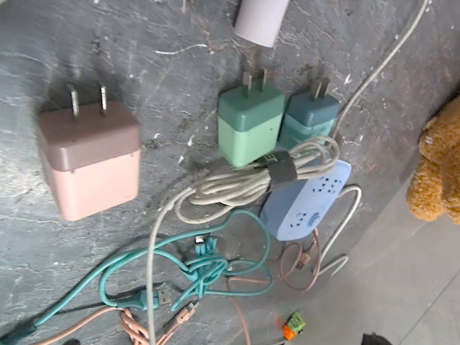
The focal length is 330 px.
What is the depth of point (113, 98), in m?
0.17
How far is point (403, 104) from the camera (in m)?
0.45
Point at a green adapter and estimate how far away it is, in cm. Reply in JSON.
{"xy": [246, 121], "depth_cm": 20.7}
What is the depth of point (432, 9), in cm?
35.4
